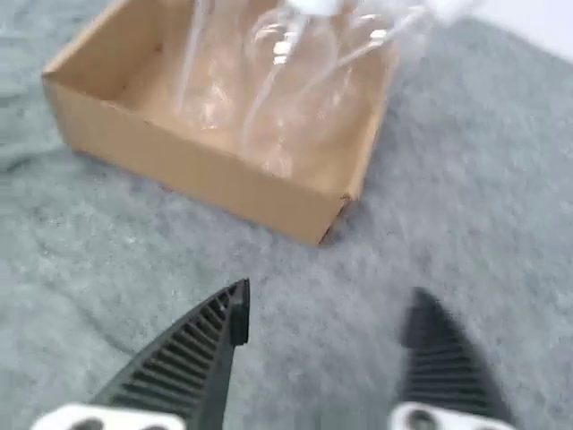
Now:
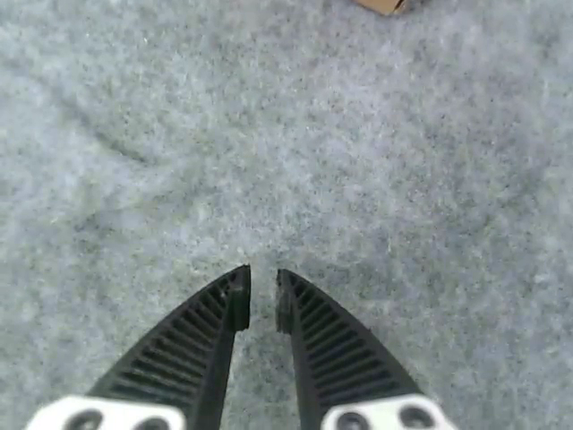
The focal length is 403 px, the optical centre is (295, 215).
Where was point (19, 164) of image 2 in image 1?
[41, 359]
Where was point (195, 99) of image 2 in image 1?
[180, 307]
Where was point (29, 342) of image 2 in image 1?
out of view
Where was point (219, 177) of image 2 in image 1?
hidden
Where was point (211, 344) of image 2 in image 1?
on the gripper
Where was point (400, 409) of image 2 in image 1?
on the gripper
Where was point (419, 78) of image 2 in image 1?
[339, 288]
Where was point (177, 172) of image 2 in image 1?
hidden
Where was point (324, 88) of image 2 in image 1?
[273, 296]
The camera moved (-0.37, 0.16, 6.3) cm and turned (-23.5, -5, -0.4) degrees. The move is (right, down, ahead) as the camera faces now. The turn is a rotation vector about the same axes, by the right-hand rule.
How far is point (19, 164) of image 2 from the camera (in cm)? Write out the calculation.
In image 1: (41, 359)
Lens distortion: small
With the camera's turn undone = (41, 359) rotated by (23.5, 5, 0.4) degrees = (99, 184)
Shift in x = 99 - 19 = 80 px
Pixels from centre = 99 - 295 = -196 px
Depth = (focal length * move right - pixels from centre * move ahead) / shift = (403 * (-0.37) - (-196) * 6.3) / 80 = (-149.11 - (-1234.8)) / 80 = 1085.69 / 80 = 13.6 cm
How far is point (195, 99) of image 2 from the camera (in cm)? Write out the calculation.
In image 1: (180, 307)
Lens distortion: small
With the camera's turn undone = (180, 307) rotated by (23.5, 5, 0.4) degrees = (218, 138)
Shift in y = 138 - 99 = 39 px
Pixels from centre = 138 - 215 = -77 px
Depth = (focal length * move down - pixels from centre * move ahead) / shift = (403 * 0.16 - (-77) * 6.3) / 39 = (64.48 - (-485.1)) / 39 = 549.58 / 39 = 14.1 cm
